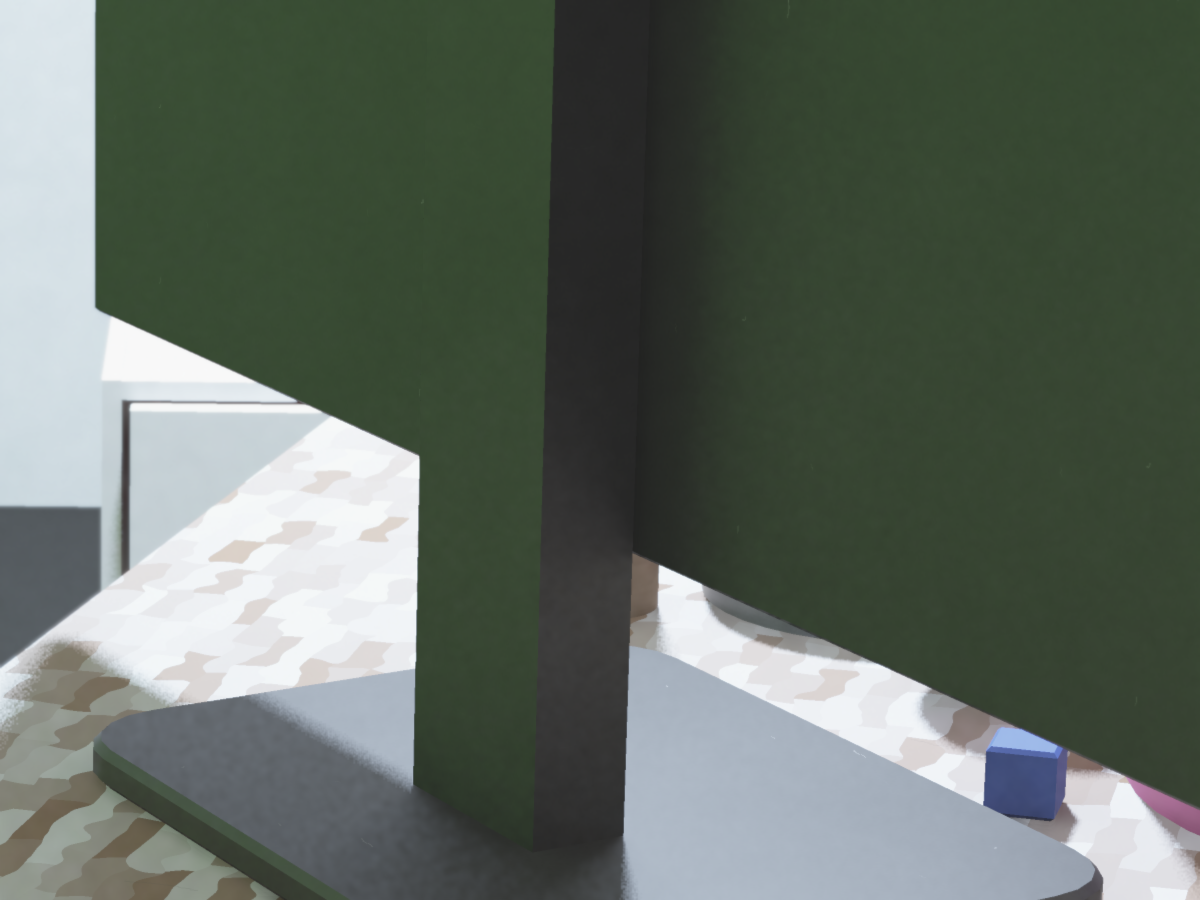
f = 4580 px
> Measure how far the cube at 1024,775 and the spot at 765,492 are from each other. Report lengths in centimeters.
~14.7 centimeters
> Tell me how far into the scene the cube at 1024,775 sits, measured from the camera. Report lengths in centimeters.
~111.7 centimeters
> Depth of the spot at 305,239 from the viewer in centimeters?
~117.2 centimeters
